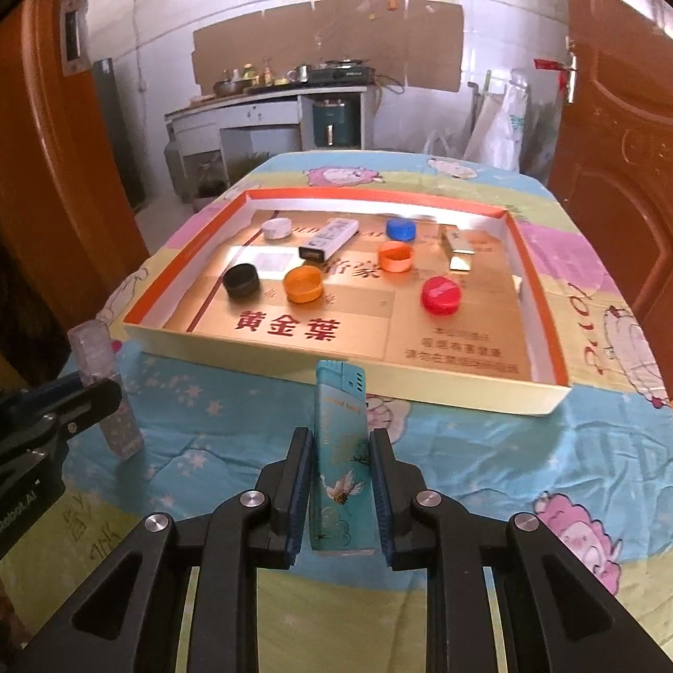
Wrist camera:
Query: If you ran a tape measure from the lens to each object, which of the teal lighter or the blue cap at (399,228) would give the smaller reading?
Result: the teal lighter
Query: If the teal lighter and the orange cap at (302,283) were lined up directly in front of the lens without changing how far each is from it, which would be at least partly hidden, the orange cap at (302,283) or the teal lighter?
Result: the orange cap
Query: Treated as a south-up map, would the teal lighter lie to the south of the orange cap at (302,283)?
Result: no
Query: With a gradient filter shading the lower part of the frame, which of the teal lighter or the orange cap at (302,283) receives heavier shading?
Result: the teal lighter
